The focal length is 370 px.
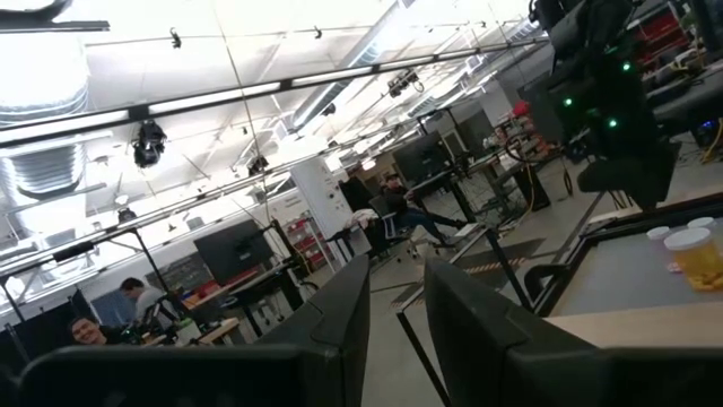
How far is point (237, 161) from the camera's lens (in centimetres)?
483.0

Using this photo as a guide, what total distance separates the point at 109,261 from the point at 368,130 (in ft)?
11.577

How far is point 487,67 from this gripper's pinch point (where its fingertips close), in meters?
4.865

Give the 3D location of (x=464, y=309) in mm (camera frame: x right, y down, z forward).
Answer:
(20, 21, 74)

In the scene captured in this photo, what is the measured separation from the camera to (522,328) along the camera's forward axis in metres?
0.064

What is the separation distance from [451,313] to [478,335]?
0.014 m

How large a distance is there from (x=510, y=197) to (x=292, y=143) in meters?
2.755

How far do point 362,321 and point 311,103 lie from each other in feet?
15.083

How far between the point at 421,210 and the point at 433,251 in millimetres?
452

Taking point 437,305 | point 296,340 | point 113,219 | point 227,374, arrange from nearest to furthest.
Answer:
point 227,374 → point 296,340 → point 437,305 → point 113,219

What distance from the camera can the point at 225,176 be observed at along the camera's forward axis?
4823mm

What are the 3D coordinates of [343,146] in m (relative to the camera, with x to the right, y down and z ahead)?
(-0.275, -0.810, 4.892)

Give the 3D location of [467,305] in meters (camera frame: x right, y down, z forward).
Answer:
(0.021, 0.020, 0.073)

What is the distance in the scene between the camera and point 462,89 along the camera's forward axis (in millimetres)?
5044

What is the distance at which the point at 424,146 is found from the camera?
380.1 centimetres

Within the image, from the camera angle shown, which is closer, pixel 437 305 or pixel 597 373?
pixel 597 373

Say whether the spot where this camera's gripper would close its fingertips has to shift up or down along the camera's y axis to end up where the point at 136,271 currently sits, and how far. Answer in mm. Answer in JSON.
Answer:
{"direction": "down", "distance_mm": 739}

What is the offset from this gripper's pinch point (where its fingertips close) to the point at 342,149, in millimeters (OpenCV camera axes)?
(-302, -787, 4802)

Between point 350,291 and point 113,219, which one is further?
point 113,219

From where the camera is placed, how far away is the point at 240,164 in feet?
15.823

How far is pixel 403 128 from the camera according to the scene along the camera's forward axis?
4990 mm

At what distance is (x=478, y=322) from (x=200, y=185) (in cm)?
505.8

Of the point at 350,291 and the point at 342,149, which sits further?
the point at 342,149

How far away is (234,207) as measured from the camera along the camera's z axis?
4.794 meters

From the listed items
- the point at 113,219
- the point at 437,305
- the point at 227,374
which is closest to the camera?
the point at 227,374

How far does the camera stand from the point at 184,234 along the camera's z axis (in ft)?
14.977

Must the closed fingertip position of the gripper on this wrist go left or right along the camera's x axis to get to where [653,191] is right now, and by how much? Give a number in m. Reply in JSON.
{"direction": "right", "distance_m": 0.304}
